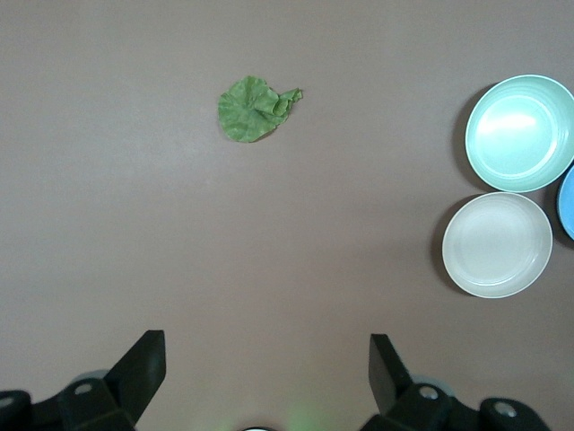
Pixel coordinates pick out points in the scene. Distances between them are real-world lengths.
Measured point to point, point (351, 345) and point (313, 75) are 0.513 meters apart.
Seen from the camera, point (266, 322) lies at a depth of 0.682 meters.
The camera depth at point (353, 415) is 0.709 meters.
